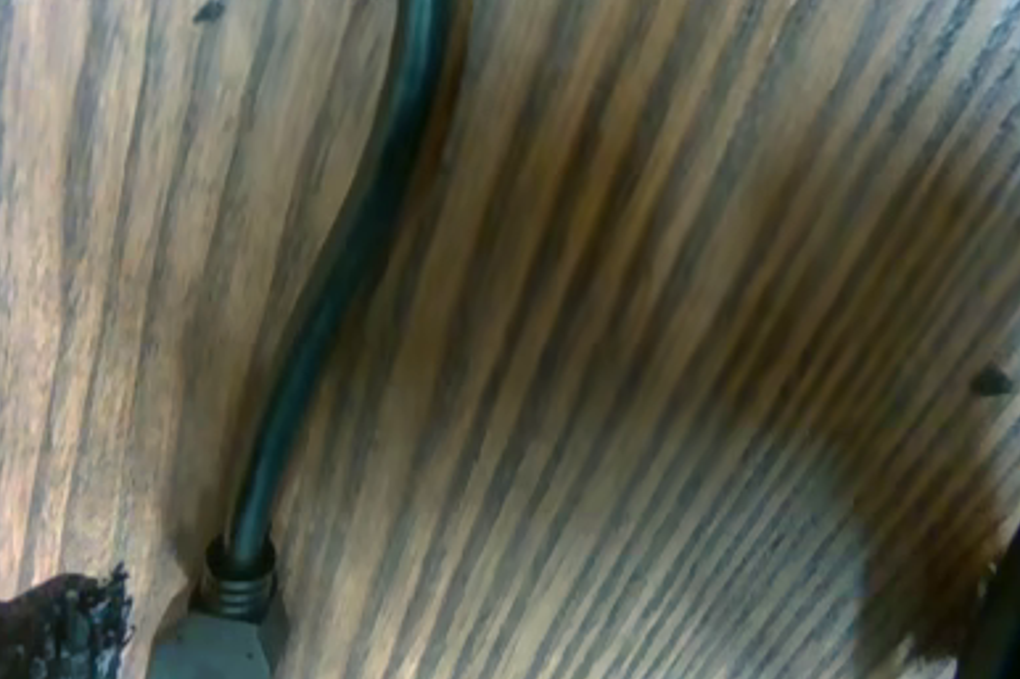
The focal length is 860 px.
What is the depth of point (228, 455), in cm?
10.2
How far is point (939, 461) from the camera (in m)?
0.087
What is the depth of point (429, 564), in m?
0.105
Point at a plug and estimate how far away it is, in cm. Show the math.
Position in the image: (215, 659)
Edge pixels: (154, 641), (273, 676)
Apparent size = sqrt((273 - 154)^2 + (676 - 641)^2) = 124 px
Physical size: about 1.6 cm
Depth = focal length * physical size / apparent size = 860 * 1.6 / 124 = 11.1 cm
